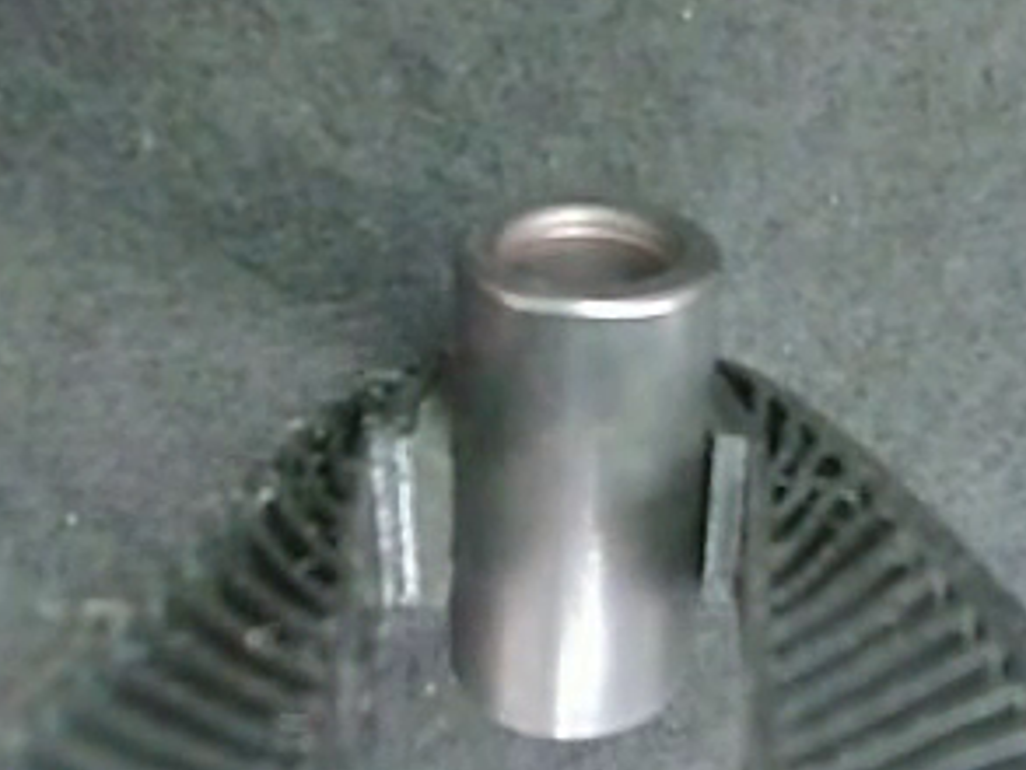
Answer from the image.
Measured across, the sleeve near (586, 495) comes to 19 millimeters.
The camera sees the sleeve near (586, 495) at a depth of 117 millimeters.
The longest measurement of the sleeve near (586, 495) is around 41 millimeters.
